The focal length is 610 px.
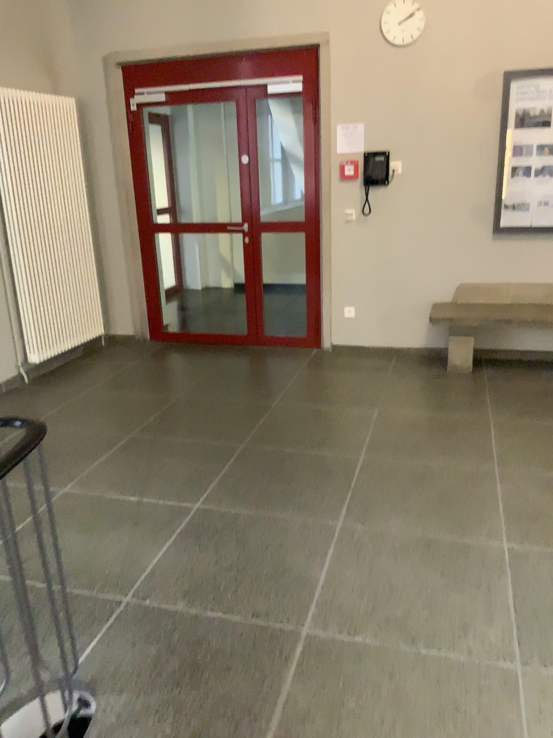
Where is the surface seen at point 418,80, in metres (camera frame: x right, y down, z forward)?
(1.05, -2.06, 4.52)

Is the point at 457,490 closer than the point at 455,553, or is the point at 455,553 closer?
the point at 455,553

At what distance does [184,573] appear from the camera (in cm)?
243

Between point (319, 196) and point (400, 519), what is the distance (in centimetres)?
299

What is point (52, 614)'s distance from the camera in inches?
77.0

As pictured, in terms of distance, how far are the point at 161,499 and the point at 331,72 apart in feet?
11.3

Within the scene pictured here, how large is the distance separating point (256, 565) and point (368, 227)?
10.5ft

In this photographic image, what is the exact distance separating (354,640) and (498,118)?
3.82 metres

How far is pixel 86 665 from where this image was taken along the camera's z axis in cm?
199

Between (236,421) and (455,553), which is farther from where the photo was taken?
(236,421)

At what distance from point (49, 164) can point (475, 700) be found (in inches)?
182

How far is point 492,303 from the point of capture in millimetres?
4715

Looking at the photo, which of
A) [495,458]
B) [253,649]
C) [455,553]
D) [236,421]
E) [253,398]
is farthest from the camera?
[253,398]

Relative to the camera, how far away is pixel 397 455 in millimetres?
3361

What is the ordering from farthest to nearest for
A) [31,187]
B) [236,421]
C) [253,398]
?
[31,187] → [253,398] → [236,421]

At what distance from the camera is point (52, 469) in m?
3.30

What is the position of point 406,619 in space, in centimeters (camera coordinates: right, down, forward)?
(45, 90, 213)

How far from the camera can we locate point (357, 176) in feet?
15.6

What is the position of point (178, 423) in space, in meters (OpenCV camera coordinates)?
(-0.61, 0.40, 3.91)

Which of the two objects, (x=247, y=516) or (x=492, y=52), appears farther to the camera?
(x=492, y=52)

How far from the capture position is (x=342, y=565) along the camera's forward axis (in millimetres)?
2445

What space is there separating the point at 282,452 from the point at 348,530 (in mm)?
862

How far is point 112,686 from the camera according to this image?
191 centimetres
